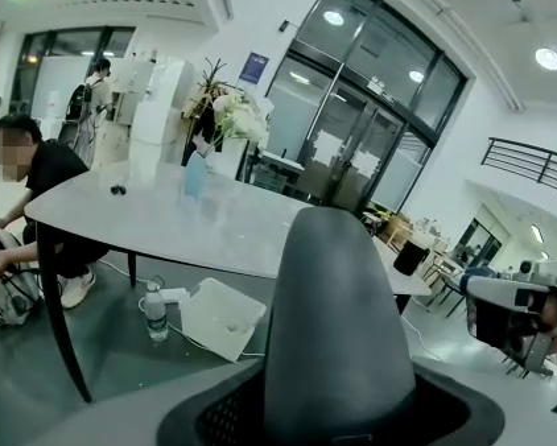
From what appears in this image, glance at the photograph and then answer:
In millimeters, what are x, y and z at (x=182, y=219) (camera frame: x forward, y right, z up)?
(456, -216, 12)

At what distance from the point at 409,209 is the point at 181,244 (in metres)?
4.310

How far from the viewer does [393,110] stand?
3236mm

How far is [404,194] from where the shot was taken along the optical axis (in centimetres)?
388.9

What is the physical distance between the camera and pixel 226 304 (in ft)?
3.299

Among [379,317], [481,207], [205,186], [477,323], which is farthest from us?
[481,207]

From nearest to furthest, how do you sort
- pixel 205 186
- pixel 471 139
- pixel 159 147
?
pixel 205 186
pixel 159 147
pixel 471 139

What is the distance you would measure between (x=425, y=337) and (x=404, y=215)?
2.735 metres

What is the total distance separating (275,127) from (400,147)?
2499 mm

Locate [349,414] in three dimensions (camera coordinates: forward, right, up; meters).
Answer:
(0.055, 0.025, -0.079)

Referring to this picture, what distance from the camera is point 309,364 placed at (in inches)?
2.87

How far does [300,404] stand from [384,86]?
4.411m

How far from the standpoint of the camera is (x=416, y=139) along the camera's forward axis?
11.547ft

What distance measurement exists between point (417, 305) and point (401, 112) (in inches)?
139.93

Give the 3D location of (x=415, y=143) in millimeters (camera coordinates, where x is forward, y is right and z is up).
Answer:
(3542, 2738, 1834)

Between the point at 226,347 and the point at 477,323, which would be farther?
the point at 226,347

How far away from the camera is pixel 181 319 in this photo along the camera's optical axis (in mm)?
937

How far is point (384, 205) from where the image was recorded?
12.965 ft

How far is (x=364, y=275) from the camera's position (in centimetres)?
9.7

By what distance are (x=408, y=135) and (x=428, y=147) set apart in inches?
23.42

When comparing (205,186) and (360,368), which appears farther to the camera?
(205,186)

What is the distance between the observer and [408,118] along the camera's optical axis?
3.278 m
